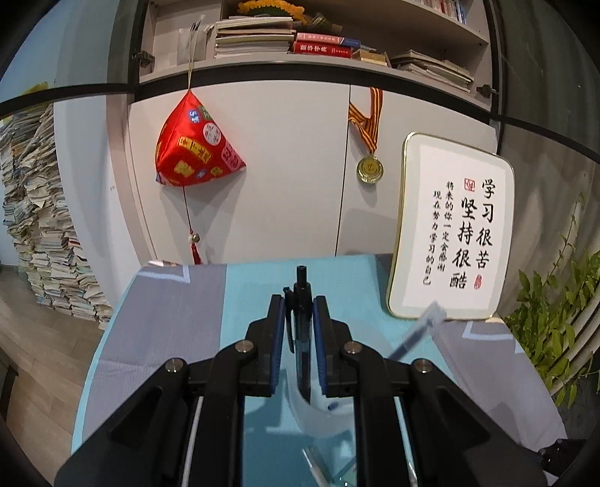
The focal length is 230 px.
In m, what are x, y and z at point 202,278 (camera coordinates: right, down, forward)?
(-0.152, 0.052, 0.328)

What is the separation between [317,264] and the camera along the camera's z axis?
370 millimetres

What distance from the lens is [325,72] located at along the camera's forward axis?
0.402 metres

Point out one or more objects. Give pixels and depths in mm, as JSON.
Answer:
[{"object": "red pouch", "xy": [195, 149], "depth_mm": 335}, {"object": "medal", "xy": [371, 168], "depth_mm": 501}, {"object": "dark pen", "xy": [302, 330], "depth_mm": 116}]

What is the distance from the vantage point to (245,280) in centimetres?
33.0

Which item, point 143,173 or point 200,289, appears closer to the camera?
point 200,289

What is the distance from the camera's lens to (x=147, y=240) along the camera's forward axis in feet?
1.761

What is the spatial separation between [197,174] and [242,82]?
0.716 ft

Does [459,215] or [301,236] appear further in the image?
[301,236]

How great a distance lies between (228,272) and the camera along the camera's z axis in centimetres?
34.3

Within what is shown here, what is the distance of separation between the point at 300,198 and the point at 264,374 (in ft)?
1.617

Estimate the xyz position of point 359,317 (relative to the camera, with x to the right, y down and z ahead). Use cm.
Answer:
(7.4, 9.2, 27.6)

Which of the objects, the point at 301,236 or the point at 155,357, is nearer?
the point at 155,357

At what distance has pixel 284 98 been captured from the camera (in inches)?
16.16

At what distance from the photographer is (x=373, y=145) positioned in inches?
18.41

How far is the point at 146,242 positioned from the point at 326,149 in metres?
0.532

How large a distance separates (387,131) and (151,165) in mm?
566

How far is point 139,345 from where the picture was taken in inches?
8.18
